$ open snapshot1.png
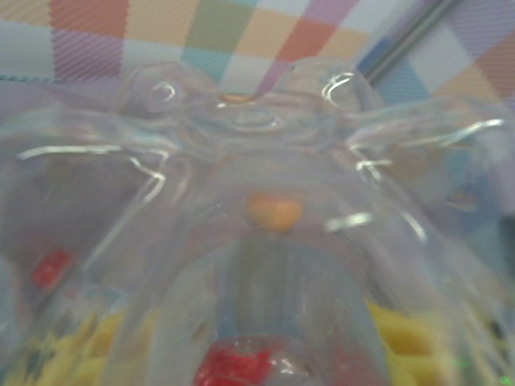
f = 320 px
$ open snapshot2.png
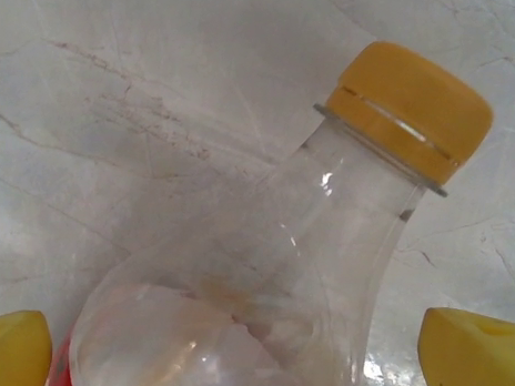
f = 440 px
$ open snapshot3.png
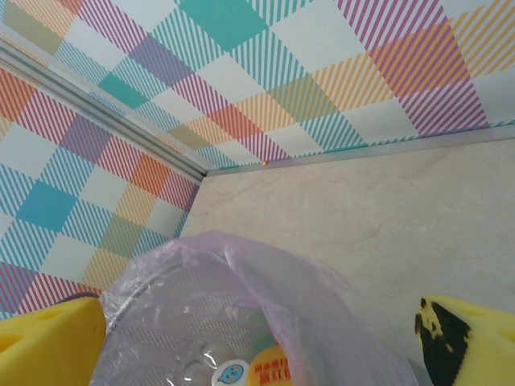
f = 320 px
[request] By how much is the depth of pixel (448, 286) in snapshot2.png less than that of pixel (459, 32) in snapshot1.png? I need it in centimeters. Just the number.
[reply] 41.8
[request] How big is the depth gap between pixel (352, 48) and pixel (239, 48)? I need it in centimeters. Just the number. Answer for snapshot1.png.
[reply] 9.4
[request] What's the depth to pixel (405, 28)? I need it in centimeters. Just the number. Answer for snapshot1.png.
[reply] 60.7
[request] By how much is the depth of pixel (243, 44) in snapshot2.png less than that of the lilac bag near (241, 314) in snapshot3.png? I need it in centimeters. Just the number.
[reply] 16.5
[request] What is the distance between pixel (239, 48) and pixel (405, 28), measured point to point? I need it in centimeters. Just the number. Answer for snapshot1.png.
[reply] 33.9
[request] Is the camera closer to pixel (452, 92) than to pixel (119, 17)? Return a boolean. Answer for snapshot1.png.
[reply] false
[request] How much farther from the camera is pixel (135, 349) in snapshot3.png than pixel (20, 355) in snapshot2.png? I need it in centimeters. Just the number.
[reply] 19.9
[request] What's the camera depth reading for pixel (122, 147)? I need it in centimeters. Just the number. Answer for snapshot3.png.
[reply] 79.2
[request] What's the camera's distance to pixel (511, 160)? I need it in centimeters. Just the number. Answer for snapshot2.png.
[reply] 13.1
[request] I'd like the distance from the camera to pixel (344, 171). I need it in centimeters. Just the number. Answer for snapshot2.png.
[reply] 13.1
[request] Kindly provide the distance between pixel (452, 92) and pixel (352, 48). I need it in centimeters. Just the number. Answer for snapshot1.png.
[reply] 20.5
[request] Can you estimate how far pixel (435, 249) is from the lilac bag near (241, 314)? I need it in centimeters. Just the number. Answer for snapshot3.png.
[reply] 25.5
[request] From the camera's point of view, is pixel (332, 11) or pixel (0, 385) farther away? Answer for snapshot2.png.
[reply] pixel (332, 11)
